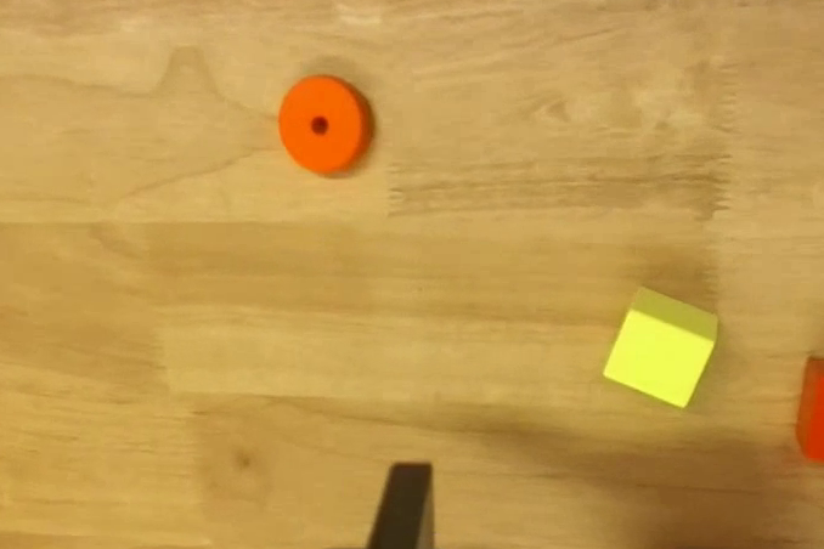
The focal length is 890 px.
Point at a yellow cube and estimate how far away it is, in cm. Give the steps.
Pixel: (664, 345)
Edge pixels: (644, 393), (681, 302)
Apparent span = sqrt((681 - 644)**2 + (393 - 302)**2) = 98 px
Actual span ~ 3.9 cm
Depth = focal length * actual span / apparent span = 890 * 3.9 / 98 = 35.4 cm
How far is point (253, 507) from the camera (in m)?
0.416
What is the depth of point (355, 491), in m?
0.404
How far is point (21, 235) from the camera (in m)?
0.402
